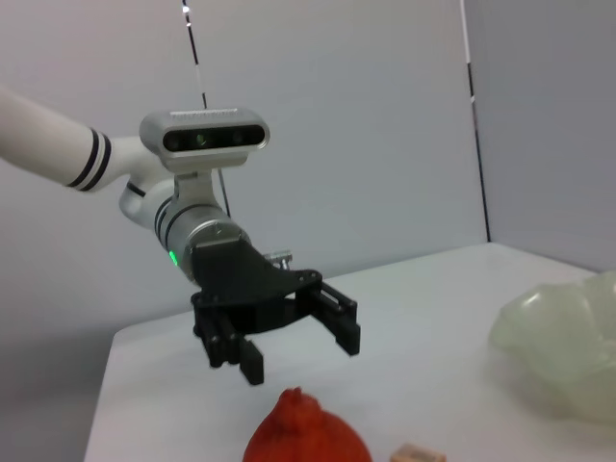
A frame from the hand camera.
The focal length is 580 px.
the surface at (66, 273) behind the surface at (408, 442) (depth) - 371 millimeters
the surface at (106, 445) minus the surface at (234, 259) depth - 101 millimeters
camera depth of the surface at (113, 64) - 790 millimeters
camera range to the surface at (320, 140) - 868 millimeters
the surface at (259, 162) range from camera - 856 millimeters
